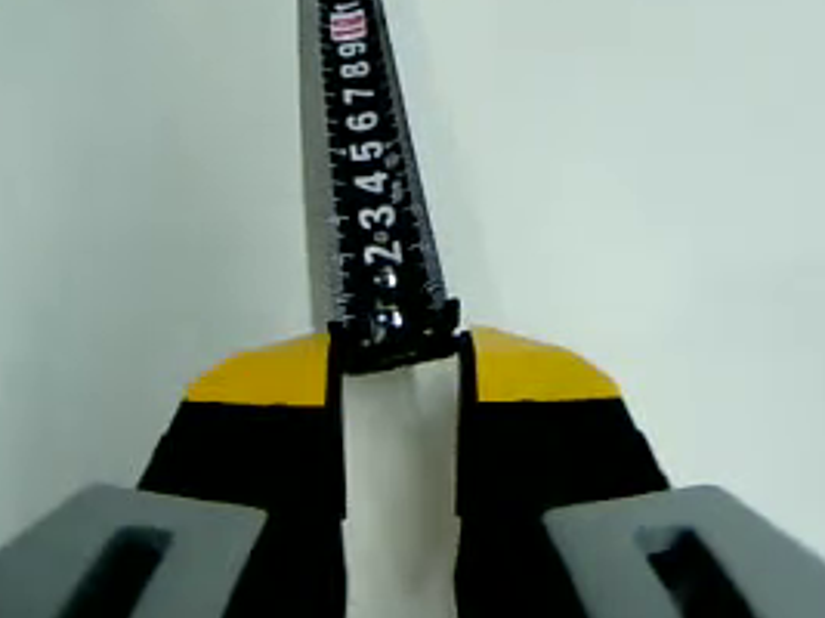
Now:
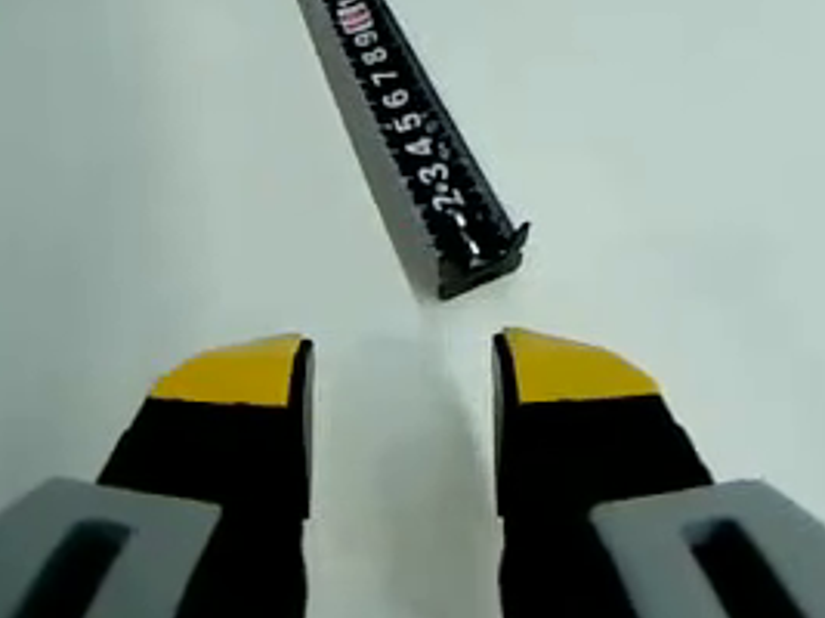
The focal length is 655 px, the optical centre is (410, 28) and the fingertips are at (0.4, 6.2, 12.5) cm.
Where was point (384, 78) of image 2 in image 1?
[358, 96]
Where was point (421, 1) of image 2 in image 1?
[474, 19]
